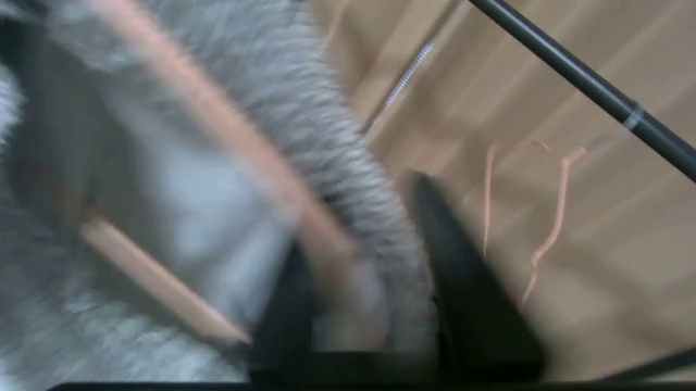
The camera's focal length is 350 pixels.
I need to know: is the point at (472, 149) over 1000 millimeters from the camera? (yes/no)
no
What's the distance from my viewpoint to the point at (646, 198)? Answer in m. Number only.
0.589
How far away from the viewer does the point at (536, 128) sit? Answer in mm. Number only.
643
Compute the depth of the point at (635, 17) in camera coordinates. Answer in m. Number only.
0.505
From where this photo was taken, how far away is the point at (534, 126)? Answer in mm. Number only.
644
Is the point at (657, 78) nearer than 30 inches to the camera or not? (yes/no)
yes
